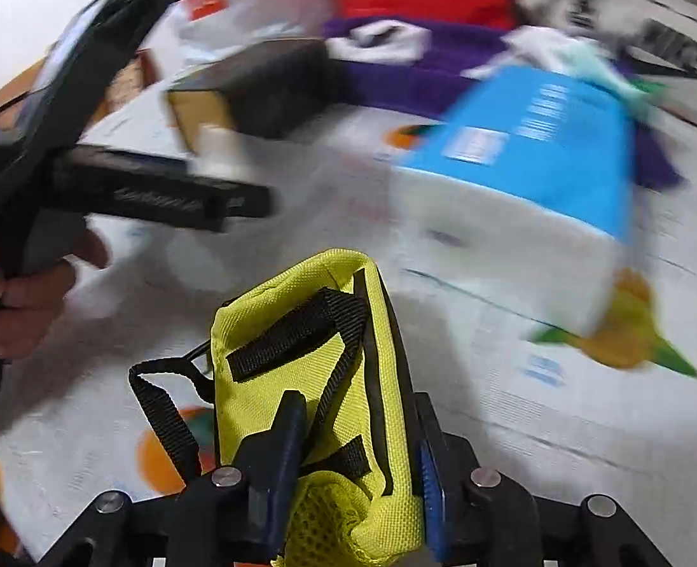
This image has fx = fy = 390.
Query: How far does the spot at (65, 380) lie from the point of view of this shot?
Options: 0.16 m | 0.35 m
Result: 0.16 m
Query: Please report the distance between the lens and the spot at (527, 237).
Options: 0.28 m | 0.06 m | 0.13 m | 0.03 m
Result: 0.13 m
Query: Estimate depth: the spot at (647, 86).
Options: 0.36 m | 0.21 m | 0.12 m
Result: 0.21 m
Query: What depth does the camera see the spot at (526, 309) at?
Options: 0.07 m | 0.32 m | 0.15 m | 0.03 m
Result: 0.15 m
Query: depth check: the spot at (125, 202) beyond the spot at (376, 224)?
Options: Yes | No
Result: No
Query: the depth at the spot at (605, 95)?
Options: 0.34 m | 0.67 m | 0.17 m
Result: 0.17 m
